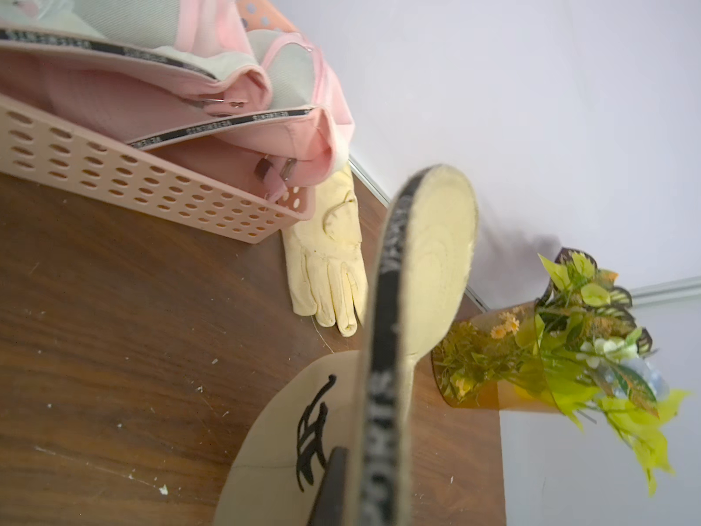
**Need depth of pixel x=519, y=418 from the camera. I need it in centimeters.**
63.8 centimeters.

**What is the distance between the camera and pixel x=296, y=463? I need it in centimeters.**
12.4 centimeters.

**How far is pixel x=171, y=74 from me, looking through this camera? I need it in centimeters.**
19.1 centimeters.

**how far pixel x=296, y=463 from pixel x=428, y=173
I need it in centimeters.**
12.2 centimeters.

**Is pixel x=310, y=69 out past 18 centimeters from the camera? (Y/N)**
Y.

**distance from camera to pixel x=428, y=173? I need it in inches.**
3.8 inches.

